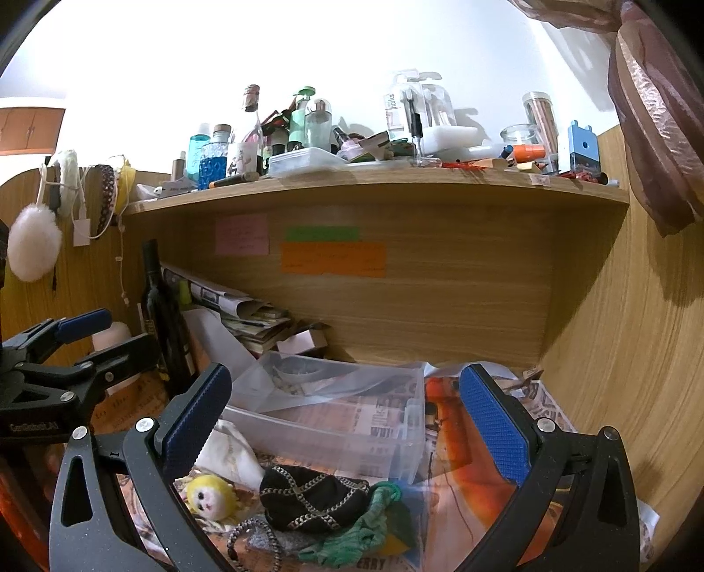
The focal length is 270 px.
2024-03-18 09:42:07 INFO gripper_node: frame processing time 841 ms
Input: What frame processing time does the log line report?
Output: 841 ms
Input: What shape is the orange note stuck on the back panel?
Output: Rectangular
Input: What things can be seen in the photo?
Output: A shelf of bottles and small items, coloured paper notes, a dark bottle, stacked papers, a clear plastic bin, a small toy with yellow hair, bunched cloth, newspaper and black gripper parts with blue pads.
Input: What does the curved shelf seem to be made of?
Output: Wood or wood-look board
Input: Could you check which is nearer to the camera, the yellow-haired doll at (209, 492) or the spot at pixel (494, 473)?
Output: yellow-haired doll at (209, 492)
